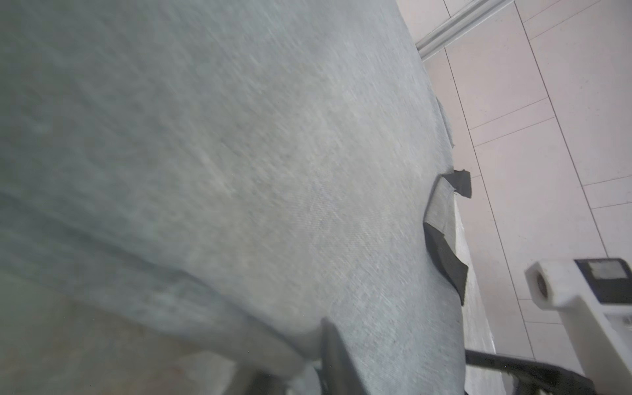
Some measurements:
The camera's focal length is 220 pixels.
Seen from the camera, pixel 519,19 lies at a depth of 43.6 cm.
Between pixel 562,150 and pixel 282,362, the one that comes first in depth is pixel 282,362.
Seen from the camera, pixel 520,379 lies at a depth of 17.4 cm.
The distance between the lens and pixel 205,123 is 7.4 cm.
